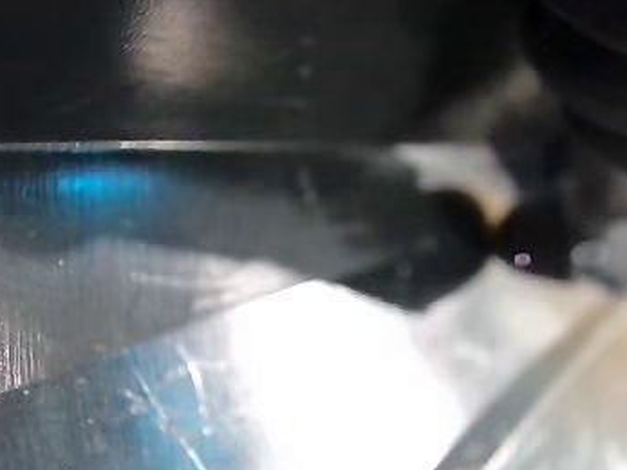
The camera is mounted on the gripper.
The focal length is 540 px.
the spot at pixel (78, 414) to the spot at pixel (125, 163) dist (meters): 0.048
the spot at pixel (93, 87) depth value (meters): 0.096
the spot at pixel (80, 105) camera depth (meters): 0.097
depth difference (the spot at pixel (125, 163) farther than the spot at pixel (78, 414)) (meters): 0.023
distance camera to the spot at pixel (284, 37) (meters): 0.105
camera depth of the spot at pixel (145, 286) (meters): 0.096
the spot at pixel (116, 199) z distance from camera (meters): 0.100
